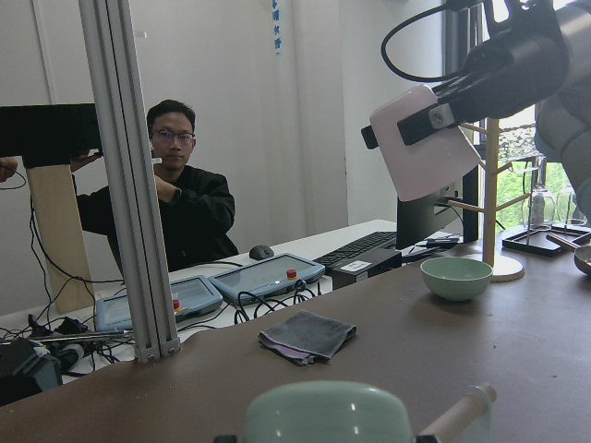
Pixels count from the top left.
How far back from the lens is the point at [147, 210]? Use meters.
0.65
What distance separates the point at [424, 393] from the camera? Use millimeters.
561
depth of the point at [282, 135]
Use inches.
113
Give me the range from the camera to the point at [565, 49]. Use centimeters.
37
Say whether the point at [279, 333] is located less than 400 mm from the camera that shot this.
no
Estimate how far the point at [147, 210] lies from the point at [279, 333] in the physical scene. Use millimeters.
295
